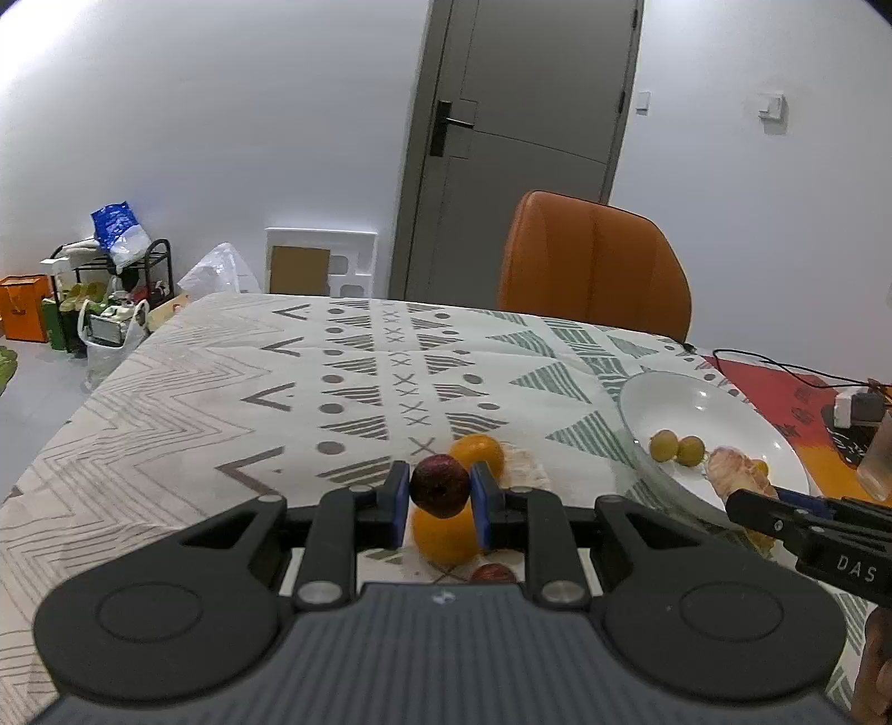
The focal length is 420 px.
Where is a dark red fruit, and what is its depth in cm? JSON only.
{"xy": [441, 484], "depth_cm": 13.1}
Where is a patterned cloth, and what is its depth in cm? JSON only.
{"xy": [249, 396], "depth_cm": 30.4}
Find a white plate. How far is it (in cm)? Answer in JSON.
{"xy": [655, 401], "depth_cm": 35.6}
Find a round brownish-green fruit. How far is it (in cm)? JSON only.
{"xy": [664, 444], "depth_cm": 29.8}
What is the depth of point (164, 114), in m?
1.166
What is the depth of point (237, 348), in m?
0.364
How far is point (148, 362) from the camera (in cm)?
31.6
